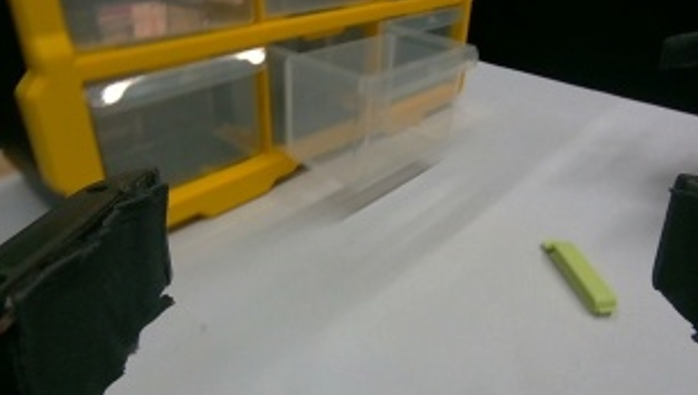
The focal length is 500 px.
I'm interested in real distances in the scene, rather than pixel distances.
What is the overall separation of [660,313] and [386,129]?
7.59 inches

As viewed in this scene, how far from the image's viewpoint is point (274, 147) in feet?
1.205

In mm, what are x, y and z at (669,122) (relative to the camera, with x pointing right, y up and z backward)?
(336, 79, -501)

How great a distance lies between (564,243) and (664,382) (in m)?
0.095

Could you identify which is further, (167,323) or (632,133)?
(632,133)

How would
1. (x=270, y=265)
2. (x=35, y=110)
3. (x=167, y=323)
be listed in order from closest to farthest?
1. (x=35, y=110)
2. (x=167, y=323)
3. (x=270, y=265)

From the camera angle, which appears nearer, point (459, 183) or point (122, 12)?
point (122, 12)

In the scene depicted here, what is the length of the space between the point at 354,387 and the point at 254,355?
0.171ft

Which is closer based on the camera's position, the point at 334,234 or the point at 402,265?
the point at 402,265

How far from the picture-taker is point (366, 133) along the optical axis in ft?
1.005

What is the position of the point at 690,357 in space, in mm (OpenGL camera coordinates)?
(176, -82, -252)

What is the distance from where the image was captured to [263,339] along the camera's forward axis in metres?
0.257

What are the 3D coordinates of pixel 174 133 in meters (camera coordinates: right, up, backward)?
(-0.108, 0.040, -0.309)

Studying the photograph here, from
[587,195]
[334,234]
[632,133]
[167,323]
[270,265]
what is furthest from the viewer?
[632,133]

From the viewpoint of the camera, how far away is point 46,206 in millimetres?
349

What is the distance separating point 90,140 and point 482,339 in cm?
23.1

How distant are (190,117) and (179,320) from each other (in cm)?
12.5

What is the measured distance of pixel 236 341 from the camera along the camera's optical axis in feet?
0.838

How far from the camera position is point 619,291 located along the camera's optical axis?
29.0 cm

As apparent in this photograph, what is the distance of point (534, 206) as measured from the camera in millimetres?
364

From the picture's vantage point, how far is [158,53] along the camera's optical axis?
0.902 ft

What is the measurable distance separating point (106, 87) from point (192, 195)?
8.8cm

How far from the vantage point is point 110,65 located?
258 millimetres
